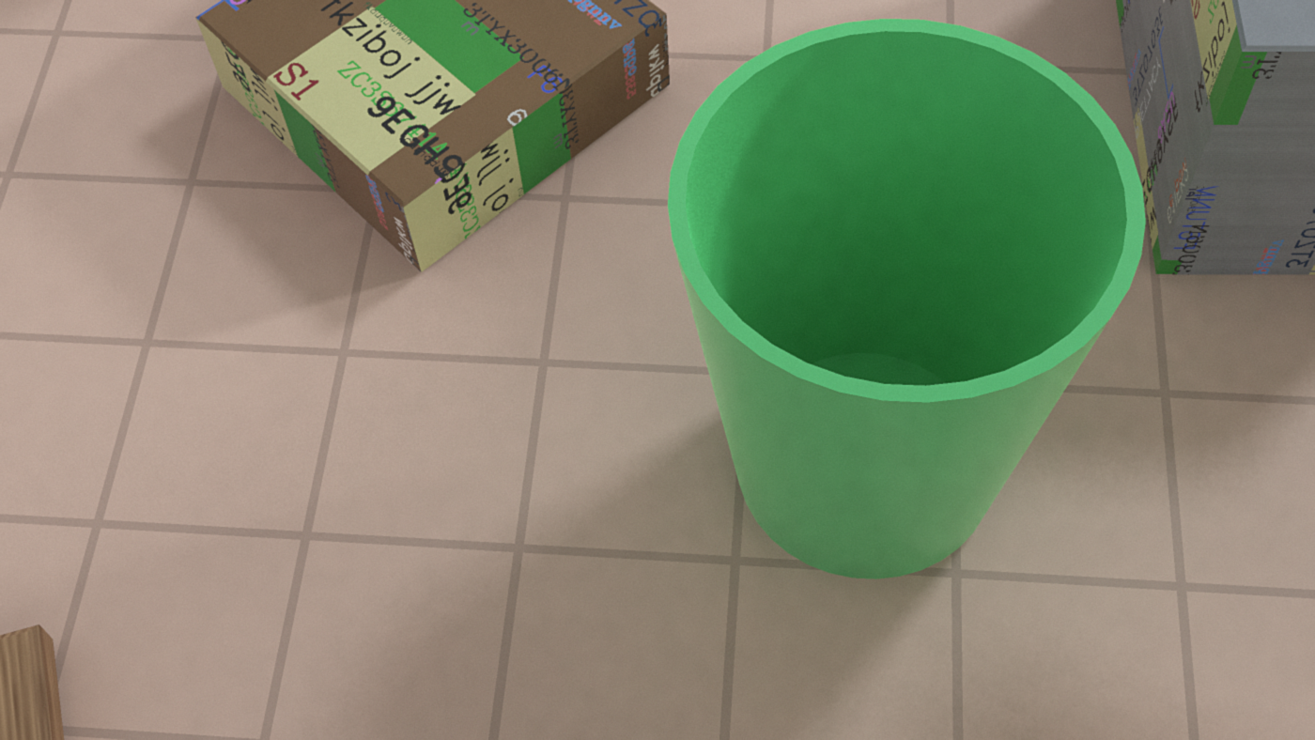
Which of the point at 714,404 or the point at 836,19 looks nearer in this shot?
the point at 714,404

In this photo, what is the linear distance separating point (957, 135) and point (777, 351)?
2.92 inches

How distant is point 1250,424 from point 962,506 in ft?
0.284

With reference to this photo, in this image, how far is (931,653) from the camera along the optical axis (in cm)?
34.2

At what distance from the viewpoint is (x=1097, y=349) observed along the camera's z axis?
377 mm

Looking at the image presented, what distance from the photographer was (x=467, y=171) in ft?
1.248

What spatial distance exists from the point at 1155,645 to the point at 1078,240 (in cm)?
9.1

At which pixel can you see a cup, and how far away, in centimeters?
(896,273), 35.2 centimeters

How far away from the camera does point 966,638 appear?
34.3 cm

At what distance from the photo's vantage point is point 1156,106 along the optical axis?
1.266ft

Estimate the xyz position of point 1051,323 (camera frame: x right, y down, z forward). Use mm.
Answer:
(74, -9, 318)

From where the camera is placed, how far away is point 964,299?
0.348 meters

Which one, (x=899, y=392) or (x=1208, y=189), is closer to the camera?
(x=899, y=392)

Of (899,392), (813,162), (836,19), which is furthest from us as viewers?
(836,19)

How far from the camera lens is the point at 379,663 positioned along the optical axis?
0.345 meters

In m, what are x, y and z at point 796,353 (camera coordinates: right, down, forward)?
(0.030, -0.004, 0.367)

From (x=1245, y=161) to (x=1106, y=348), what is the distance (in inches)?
2.05

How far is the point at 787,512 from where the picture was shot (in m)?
0.330
